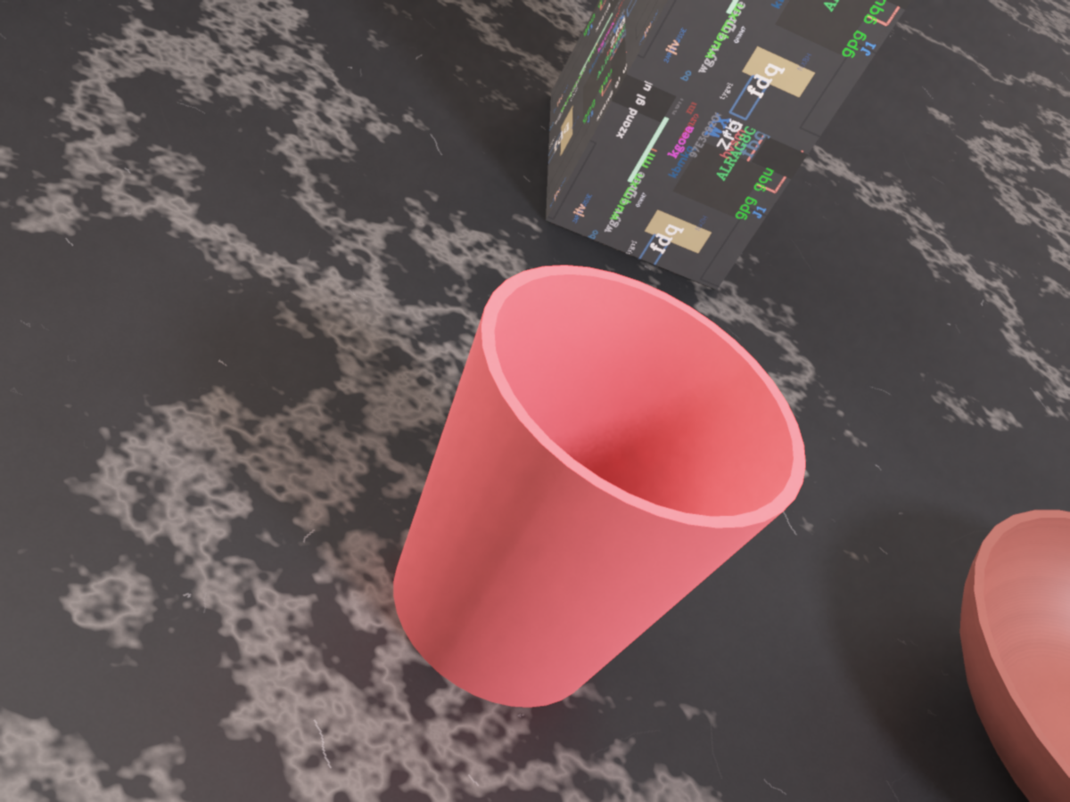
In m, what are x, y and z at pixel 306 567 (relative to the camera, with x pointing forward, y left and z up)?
(0.344, 0.055, -0.040)

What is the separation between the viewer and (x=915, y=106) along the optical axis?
0.750 meters

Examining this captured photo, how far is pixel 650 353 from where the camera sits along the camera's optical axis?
347mm

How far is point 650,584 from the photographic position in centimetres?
30.2

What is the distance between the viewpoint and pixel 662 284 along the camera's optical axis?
509 mm

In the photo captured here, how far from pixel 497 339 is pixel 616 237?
0.194 meters

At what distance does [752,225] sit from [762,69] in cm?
6.0

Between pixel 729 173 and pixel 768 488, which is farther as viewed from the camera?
pixel 729 173

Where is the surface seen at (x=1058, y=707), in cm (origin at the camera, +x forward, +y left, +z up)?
(42.6, -15.6, -9.1)

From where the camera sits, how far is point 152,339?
0.377 meters

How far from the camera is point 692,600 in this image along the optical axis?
396mm

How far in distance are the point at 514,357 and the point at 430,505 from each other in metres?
0.041

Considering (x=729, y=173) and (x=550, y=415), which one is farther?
(x=729, y=173)

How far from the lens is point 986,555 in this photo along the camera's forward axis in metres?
0.406

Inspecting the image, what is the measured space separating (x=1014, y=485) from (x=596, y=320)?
0.239 metres

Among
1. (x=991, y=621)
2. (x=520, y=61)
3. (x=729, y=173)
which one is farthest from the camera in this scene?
(x=520, y=61)

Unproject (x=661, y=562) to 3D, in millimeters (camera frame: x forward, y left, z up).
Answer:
(295, -26, -33)

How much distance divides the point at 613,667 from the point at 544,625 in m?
0.057

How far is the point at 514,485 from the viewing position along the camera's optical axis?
0.292m

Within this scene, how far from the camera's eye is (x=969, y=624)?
389 millimetres

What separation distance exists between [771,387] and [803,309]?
0.706ft

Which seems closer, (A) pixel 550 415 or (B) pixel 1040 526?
(A) pixel 550 415

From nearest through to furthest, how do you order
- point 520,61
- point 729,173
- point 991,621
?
point 991,621, point 729,173, point 520,61
